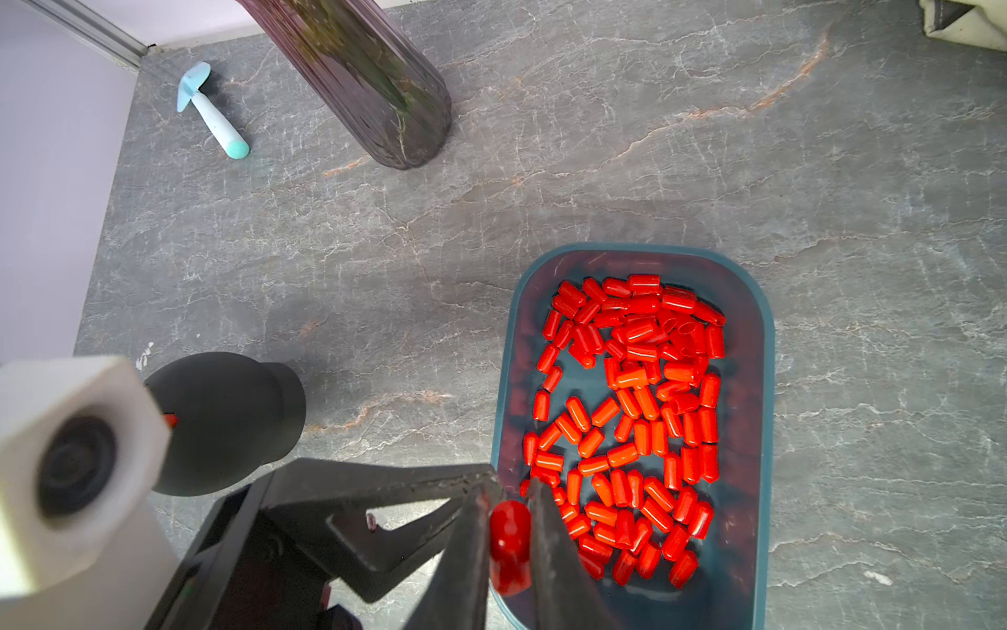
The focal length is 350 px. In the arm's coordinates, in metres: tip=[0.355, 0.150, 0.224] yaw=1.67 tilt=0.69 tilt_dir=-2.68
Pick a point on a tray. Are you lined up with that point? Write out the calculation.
Tray: at (749, 436)
Spot straight below the gripper: (508, 508)
Offset right in the picture: about 0.109 m
Offset up in the picture: about -0.002 m
Picture right, in the arm's axes = (cos(yaw), sin(yaw)) = (cos(1.67), sin(1.67)) = (-0.099, 0.995)
Picture up, in the arm's axes = (-sin(yaw), cos(yaw)) = (-0.995, -0.099)
Move = offset right * picture right + offset up * picture up = 0.109 * (-0.099, 0.995) + (-0.002) * (-0.995, -0.099) = (-0.009, 0.109) m
Target = tip + move = (0.355, 0.150) + (-0.009, 0.109) = (0.346, 0.259) m
Length of the move = sqrt((-0.009)^2 + 0.109^2) = 0.109 m
Lined up (within 0.02 m)? 0.109 >= 0.02, so no
